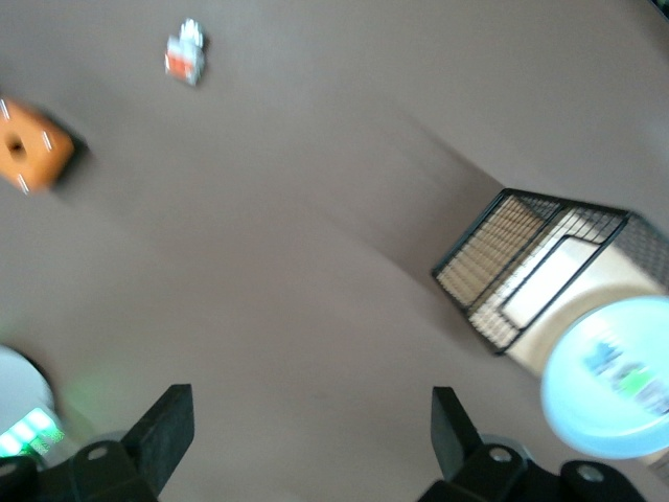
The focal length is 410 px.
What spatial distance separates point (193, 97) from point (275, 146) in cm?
12.4

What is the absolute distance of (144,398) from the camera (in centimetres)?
64.2

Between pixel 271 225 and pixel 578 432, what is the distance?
0.450 meters

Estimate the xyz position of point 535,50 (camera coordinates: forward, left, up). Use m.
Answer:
(0.512, -0.253, 0.261)

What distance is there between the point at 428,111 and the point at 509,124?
110mm

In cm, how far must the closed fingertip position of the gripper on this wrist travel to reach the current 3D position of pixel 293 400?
50.4

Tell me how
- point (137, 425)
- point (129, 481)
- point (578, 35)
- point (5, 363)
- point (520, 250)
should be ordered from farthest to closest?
1. point (5, 363)
2. point (578, 35)
3. point (520, 250)
4. point (137, 425)
5. point (129, 481)

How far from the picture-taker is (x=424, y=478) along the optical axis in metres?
0.665

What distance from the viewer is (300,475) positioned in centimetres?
66.9

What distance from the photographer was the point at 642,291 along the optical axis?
1.385 feet

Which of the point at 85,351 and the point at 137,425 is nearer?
the point at 137,425

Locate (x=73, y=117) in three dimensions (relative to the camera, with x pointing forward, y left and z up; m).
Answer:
(0.541, 0.356, 0.186)

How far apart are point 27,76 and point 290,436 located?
2.084ft

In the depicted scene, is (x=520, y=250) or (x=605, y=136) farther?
(x=605, y=136)

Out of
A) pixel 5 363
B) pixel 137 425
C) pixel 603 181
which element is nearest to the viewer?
pixel 137 425

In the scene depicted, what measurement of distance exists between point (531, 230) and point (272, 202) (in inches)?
12.99

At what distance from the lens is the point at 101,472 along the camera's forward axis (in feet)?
0.316

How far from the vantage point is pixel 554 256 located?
0.368 meters

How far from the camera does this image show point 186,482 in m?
0.678

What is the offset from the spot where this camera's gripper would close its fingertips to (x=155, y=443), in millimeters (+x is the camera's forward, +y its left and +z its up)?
(-45, 44, 7)

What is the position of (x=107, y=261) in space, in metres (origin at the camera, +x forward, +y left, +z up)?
(0.589, 0.338, -0.009)

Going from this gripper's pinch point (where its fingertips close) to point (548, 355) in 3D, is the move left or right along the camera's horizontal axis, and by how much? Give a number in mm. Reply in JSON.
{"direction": "right", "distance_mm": 239}

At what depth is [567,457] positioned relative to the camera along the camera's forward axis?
0.651 m

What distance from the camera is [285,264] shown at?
584mm

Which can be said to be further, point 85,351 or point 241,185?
point 85,351

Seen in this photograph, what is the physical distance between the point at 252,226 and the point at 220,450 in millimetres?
379

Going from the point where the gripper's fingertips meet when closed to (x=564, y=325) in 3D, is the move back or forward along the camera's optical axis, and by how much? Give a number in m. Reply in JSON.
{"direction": "forward", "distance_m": 0.267}
